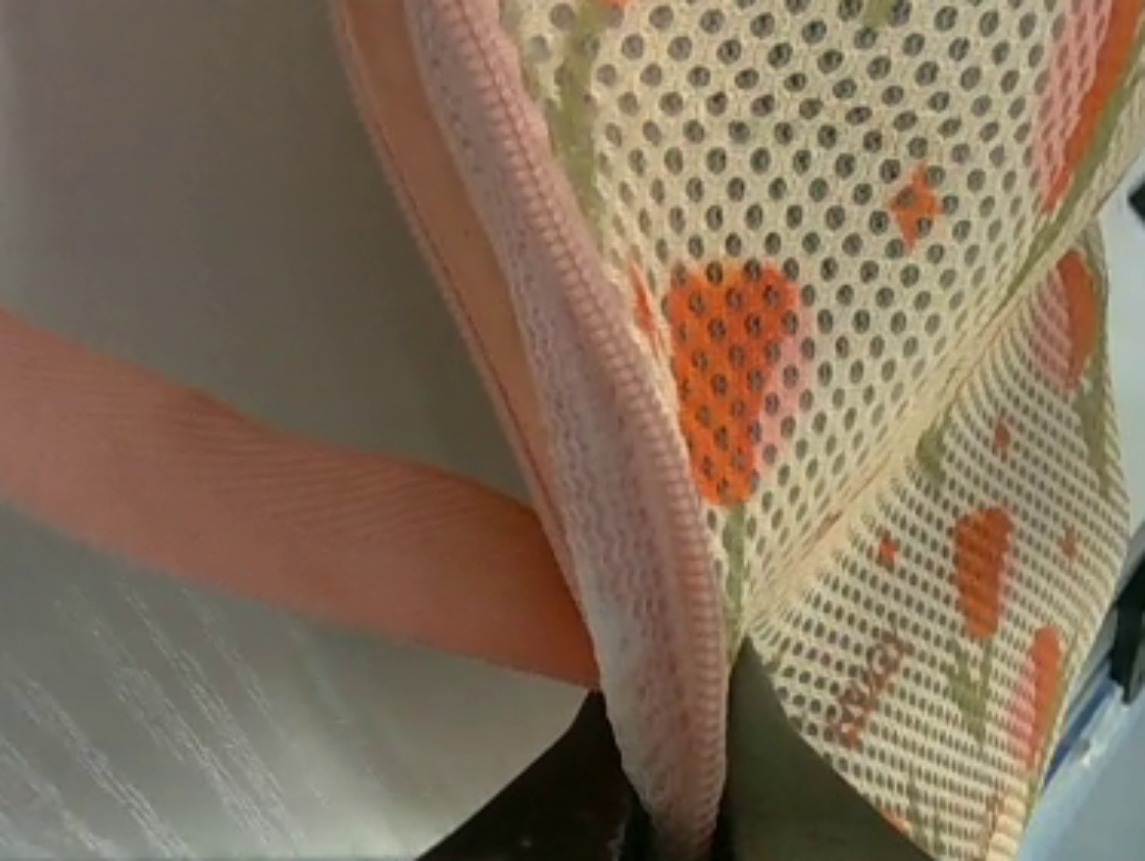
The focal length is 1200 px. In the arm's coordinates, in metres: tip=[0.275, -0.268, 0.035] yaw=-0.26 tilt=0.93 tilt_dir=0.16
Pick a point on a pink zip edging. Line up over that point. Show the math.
Pink zip edging: at (616, 534)
Where the gripper would land: (527, 579)
Gap right in the image ≈ -0.028 m (as if seen from straight overhead; perspective puts the point's pixel right of the landing spot)
Gap up in the image ≈ 0.039 m
Image right, in the arm's axes = (cos(yaw), sin(yaw)) = (cos(-0.26), sin(-0.26)) = (0.966, -0.257)
Image up, in the arm's axes = (-sin(yaw), cos(yaw)) = (0.257, 0.966)
Move = gap right * image right + gap up * image up = -0.028 * (0.966, -0.257) + 0.039 * (0.257, 0.966) = (-0.017, 0.045) m
Goal = tip + move = (0.275, -0.268) + (-0.017, 0.045) = (0.258, -0.223) m
Length of the move = sqrt((-0.017)^2 + 0.045^2) = 0.048 m
Lined up before the move (within 0.02 m)? 0.048 >= 0.02, so no
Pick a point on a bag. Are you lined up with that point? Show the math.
Bag: at (892, 105)
Where the gripper would land: (527, 579)
Gap right in the image ≈ 0.031 m
Gap up in the image ≈ 0.062 m
Image right, in the arm's axes = (cos(yaw), sin(yaw)) = (cos(-0.26), sin(-0.26)) = (0.966, -0.257)
Image up, in the arm's axes = (-sin(yaw), cos(yaw)) = (0.257, 0.966)
Move = gap right * image right + gap up * image up = 0.031 * (0.966, -0.257) + 0.062 * (0.257, 0.966) = (0.046, 0.052) m
Goal = tip + move = (0.275, -0.268) + (0.046, 0.052) = (0.321, -0.216) m
Length of the move = sqrt(0.046^2 + 0.052^2) = 0.069 m
Lined up (within 0.02 m)? 0.069 >= 0.02, so no
